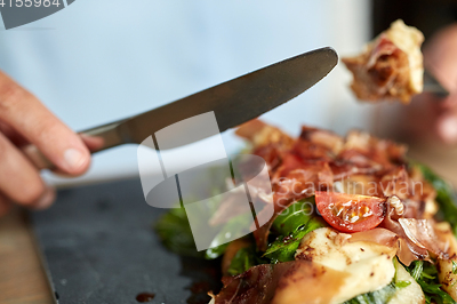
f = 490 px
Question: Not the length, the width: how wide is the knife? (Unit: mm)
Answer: 20

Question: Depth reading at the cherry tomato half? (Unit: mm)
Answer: 210

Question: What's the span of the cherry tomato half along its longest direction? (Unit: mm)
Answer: 29

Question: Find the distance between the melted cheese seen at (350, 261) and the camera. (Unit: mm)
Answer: 193

